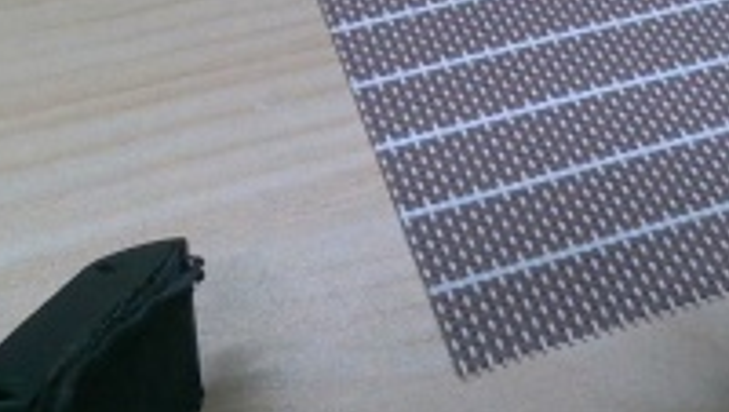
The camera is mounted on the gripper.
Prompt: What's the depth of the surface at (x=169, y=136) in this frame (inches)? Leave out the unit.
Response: 5.0

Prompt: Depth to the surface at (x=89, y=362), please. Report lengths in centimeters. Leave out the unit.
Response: 6.8

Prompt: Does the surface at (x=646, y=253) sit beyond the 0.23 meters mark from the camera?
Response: no

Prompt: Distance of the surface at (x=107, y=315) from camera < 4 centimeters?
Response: no

